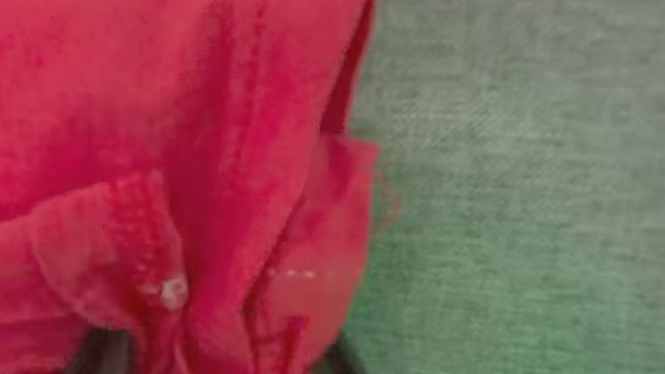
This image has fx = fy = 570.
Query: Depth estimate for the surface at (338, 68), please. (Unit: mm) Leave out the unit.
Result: 88
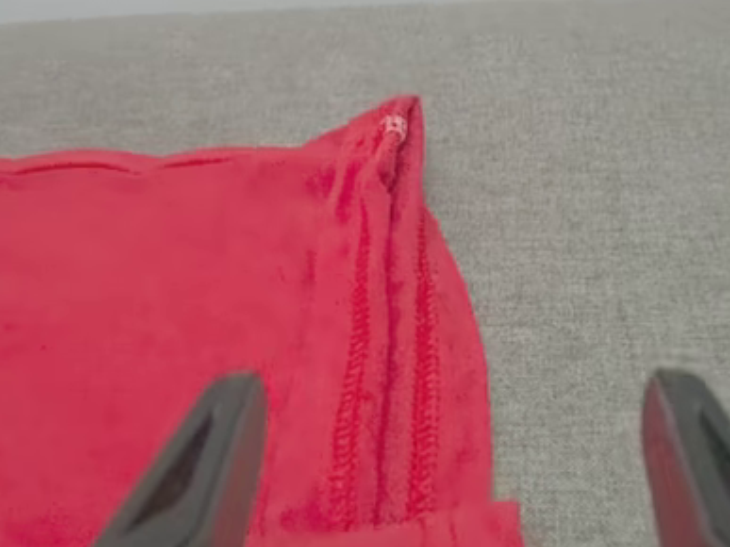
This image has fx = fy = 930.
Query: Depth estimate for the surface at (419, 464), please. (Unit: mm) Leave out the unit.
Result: 194
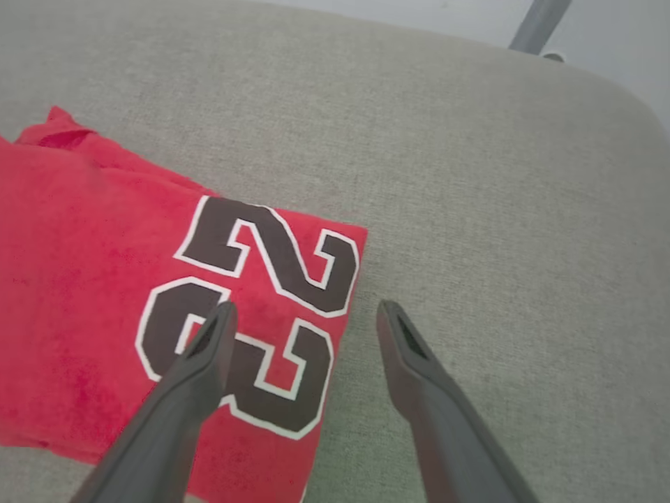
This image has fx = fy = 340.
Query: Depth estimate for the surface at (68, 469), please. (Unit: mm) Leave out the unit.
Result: 144
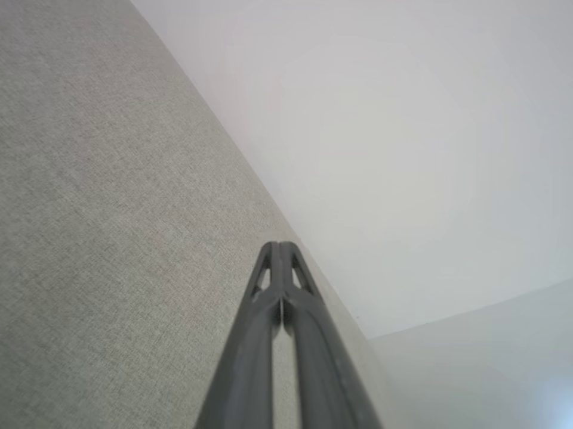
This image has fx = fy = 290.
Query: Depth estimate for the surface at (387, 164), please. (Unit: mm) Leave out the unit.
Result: 614
